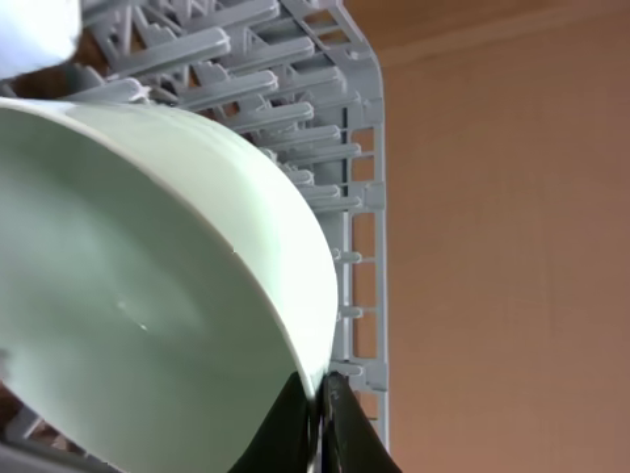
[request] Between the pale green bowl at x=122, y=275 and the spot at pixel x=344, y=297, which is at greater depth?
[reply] spot at pixel x=344, y=297
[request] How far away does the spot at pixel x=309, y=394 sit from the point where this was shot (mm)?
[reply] 80
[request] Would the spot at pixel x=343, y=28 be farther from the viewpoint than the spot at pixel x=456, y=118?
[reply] No
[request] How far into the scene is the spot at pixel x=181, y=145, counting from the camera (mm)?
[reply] 95
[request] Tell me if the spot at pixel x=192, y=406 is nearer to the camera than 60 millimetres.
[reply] No
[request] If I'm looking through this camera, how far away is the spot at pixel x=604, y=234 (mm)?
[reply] 526
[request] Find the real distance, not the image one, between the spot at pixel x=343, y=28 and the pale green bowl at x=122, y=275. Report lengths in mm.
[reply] 331
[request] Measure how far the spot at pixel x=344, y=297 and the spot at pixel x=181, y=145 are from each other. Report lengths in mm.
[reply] 375
